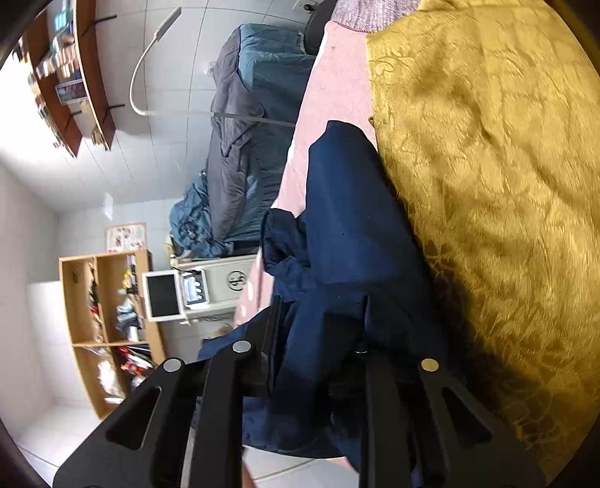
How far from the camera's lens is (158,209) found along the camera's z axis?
2569mm

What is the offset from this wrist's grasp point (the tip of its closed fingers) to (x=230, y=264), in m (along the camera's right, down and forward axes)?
(-0.499, 0.113, 1.483)

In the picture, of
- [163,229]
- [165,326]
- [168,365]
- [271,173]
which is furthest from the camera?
[163,229]

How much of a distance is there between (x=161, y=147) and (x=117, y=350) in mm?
1762

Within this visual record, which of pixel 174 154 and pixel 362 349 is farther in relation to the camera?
pixel 174 154

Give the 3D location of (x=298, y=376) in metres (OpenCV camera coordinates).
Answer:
(-0.001, 0.047, 0.073)

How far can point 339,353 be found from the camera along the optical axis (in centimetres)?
7.4

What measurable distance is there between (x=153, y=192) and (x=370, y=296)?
2.90m

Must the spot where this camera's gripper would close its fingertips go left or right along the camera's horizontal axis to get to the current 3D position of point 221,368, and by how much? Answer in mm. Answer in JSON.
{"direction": "left", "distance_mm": 26}

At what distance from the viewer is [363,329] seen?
78 mm

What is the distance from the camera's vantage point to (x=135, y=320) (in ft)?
4.76

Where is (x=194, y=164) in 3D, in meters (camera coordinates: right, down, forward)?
(-1.022, -0.765, 1.996)

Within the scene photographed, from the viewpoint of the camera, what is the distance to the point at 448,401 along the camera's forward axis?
47 mm

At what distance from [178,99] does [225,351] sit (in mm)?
1665

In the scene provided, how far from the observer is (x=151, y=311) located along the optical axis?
1.41 meters

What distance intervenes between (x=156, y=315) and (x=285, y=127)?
1.53 m

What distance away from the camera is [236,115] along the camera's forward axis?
645 mm

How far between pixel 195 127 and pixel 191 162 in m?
0.53

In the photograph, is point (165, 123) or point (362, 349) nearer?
point (362, 349)

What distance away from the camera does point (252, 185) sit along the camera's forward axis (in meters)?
1.08

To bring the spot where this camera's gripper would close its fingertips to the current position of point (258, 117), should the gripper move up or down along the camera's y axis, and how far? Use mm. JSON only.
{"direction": "up", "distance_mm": 446}

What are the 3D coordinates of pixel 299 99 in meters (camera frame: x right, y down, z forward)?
(-0.003, -0.507, 0.705)

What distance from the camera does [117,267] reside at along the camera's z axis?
154.9cm

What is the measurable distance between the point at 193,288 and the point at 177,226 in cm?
69.5

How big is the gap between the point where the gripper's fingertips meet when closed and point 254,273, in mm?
655

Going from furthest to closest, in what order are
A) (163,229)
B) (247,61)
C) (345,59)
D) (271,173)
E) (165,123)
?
(163,229)
(165,123)
(271,173)
(247,61)
(345,59)

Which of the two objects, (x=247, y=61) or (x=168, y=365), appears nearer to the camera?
(x=168, y=365)
